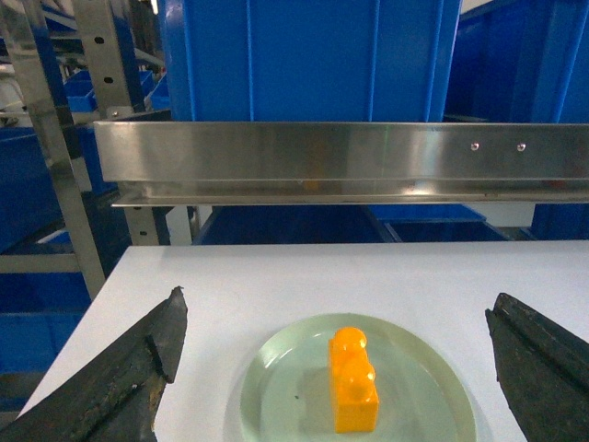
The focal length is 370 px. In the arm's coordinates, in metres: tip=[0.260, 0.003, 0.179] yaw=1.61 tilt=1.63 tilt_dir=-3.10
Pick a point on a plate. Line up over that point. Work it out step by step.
Plate: at (285, 396)
Going straight down, the gripper lands: below the image
Gap right in the image: about -0.021 m
Gap up in the image: about 0.130 m
Image right, in the arm's axes = (cos(yaw), sin(yaw)) = (cos(1.61), sin(1.61)) = (-0.039, 0.999)
Image up, in the arm's axes = (-sin(yaw), cos(yaw)) = (-0.999, -0.039)
Move = gap right * image right + gap up * image up = -0.021 * (-0.039, 0.999) + 0.130 * (-0.999, -0.039) = (-0.129, -0.026) m
Target = tip + move = (0.260, 0.003) + (-0.129, -0.026) = (0.131, -0.023) m
Length of the move = sqrt((-0.129)^2 + (-0.026)^2) = 0.132 m
Lined up to begin with (within 0.02 m)? 0.132 >= 0.02, so no
